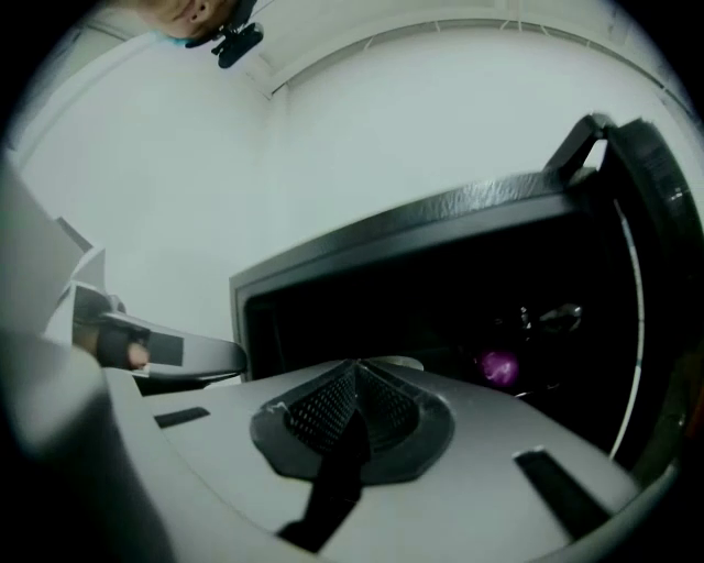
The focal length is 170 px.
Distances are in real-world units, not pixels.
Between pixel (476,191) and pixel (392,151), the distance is 53.1 cm.
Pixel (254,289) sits 14.8 cm from the camera.
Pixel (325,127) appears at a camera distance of 59.7 cm.
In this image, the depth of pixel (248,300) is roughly 15.5 cm.
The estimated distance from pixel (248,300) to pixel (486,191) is 21.7 cm.
